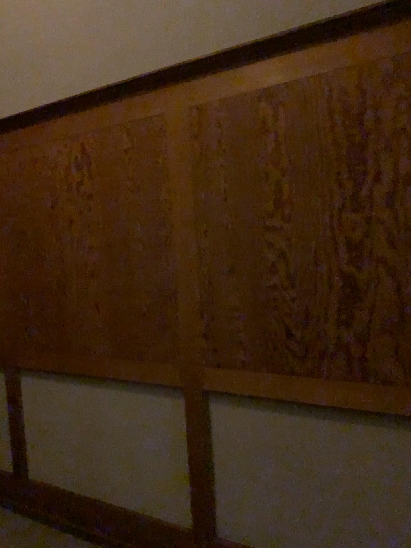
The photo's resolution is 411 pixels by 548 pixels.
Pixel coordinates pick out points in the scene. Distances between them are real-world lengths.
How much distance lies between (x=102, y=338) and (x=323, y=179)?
1.31m

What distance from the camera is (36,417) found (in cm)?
264

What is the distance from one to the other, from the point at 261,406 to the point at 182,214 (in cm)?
87

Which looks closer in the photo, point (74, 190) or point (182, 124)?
point (182, 124)

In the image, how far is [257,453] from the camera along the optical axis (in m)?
1.91

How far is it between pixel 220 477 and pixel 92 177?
1510 mm

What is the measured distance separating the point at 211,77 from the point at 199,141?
0.84 feet

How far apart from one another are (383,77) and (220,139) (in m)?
0.64

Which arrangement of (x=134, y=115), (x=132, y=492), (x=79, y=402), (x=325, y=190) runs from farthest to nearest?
(x=79, y=402) → (x=132, y=492) → (x=134, y=115) → (x=325, y=190)

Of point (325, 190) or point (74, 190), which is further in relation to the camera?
point (74, 190)

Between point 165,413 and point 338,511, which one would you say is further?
point 165,413

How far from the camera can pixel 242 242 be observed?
1852mm

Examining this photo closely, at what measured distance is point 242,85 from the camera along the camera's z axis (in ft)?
5.92

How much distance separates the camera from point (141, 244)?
83.2 inches

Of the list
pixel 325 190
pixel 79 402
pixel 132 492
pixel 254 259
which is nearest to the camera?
pixel 325 190

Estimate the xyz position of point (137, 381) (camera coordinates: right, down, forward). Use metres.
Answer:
(-0.32, 0.54, 2.21)

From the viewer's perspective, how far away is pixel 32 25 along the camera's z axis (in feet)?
8.04

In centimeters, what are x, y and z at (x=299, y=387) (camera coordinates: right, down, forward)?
(36, 46, 176)

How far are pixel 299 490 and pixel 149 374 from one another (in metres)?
0.81

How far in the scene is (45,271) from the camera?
8.10ft

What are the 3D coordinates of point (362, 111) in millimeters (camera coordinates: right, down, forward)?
(538, -536, 1572)

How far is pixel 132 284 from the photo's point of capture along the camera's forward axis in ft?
7.08

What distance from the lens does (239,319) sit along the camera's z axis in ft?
6.17
